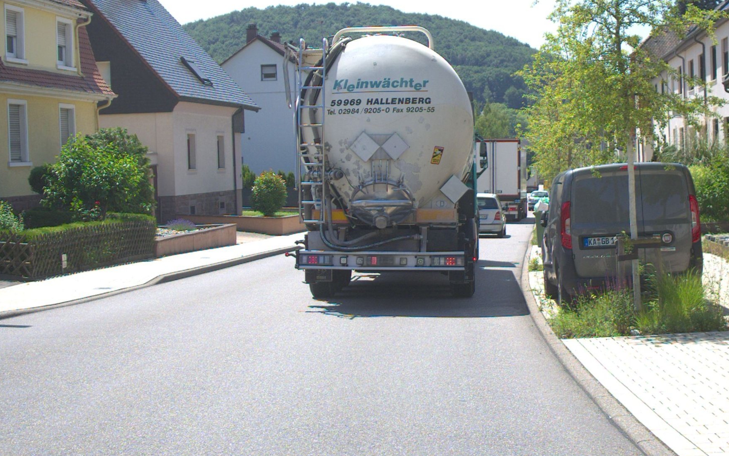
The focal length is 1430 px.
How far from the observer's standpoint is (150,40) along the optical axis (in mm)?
51728

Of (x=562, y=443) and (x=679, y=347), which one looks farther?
(x=679, y=347)

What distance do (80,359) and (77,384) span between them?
171 cm

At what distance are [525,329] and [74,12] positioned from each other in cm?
2571

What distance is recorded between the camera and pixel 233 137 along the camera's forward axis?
57518mm

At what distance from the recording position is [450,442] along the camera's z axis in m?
9.13

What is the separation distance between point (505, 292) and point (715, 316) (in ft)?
27.3

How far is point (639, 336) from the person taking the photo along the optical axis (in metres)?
15.3

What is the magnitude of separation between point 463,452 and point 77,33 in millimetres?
33803

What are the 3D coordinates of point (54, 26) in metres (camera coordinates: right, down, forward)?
(-8.34, -5.39, 38.55)

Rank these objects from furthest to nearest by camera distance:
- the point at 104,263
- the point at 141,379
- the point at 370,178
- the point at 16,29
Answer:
the point at 16,29
the point at 104,263
the point at 370,178
the point at 141,379

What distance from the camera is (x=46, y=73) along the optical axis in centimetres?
3737

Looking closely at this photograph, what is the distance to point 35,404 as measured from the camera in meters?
10.7

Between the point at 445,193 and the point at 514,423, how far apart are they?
9799 mm

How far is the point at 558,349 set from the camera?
48.8 feet

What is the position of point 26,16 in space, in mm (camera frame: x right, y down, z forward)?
(-8756, -5443, 37097)

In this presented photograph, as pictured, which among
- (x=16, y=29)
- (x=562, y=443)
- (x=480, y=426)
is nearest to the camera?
(x=562, y=443)

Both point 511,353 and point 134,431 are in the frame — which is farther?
point 511,353

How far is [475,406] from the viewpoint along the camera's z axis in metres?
10.7

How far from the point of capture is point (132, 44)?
50.7m

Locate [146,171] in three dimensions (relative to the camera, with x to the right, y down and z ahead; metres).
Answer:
(-5.07, -1.30, 33.31)

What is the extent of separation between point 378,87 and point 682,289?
5147 millimetres

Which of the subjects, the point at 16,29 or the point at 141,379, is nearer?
the point at 141,379
